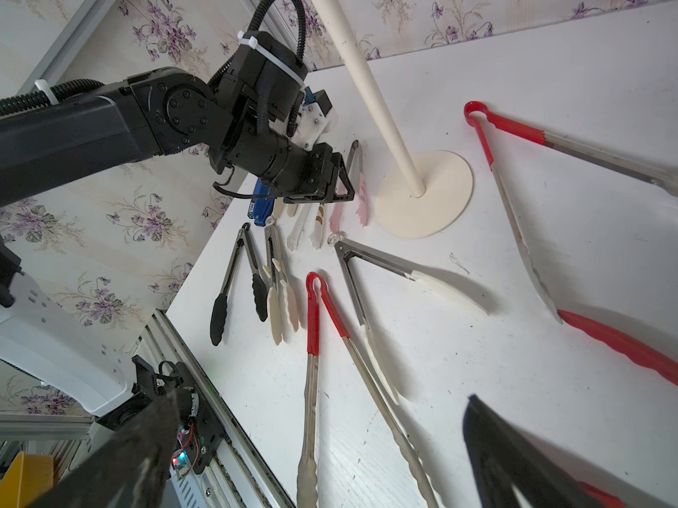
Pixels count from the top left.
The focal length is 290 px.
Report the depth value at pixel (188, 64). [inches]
Approximately 24.1 in.
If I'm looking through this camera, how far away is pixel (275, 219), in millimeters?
Approximately 584 mm.
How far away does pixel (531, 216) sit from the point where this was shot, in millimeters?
I'd say 347 mm.
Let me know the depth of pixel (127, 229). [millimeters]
The depth is 609 mm.
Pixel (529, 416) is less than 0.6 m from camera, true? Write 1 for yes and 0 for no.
1
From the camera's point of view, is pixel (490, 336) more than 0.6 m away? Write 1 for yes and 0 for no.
0
